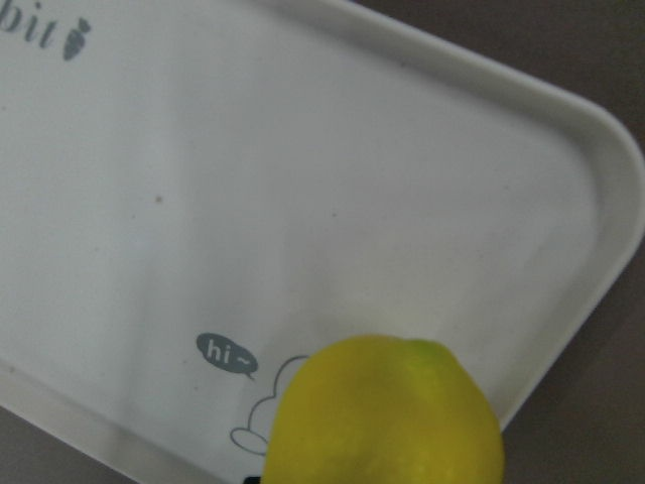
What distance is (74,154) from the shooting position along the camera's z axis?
184 mm

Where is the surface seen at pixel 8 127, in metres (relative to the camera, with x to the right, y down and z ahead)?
(-0.128, -0.046, 0.188)

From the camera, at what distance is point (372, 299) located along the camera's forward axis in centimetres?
17.2

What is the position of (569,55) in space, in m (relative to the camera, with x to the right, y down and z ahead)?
(0.070, -0.053, 0.132)

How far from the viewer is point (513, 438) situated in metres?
0.177

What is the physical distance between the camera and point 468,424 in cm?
11.9

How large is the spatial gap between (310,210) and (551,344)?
92 millimetres

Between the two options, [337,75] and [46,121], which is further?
[46,121]

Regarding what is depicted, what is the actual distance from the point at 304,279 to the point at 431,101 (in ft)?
0.255

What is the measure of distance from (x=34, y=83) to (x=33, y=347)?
126mm

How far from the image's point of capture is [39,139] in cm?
18.6

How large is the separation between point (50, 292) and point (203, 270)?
0.080 meters

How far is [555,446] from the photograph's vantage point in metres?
0.174

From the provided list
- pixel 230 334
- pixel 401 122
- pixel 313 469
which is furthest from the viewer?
pixel 230 334

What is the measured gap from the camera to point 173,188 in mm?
178

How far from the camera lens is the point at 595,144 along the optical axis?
0.440 ft

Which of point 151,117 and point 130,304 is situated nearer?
point 151,117

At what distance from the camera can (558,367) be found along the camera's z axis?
163mm

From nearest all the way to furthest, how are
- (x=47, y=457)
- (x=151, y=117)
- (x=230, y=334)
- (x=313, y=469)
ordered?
(x=313, y=469), (x=151, y=117), (x=230, y=334), (x=47, y=457)

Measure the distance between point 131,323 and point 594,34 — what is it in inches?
7.89

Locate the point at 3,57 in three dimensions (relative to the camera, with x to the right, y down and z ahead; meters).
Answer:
(-0.123, -0.070, 0.178)

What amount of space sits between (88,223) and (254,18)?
10.8 cm

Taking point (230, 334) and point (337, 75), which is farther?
point (230, 334)
